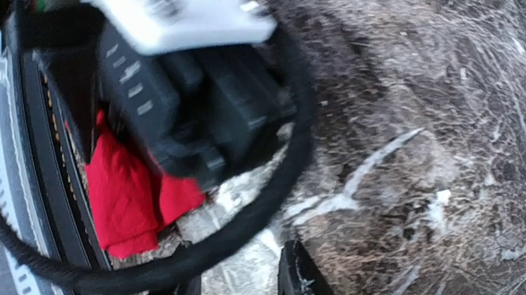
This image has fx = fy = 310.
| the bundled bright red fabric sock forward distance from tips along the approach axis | 0.05m |
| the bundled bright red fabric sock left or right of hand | left |
